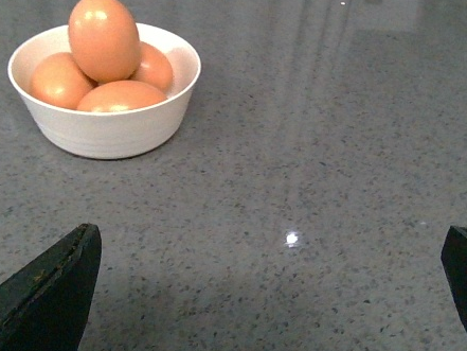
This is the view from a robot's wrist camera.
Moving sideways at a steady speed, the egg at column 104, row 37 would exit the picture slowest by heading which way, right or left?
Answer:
right
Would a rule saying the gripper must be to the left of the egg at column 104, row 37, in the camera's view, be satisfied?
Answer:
no
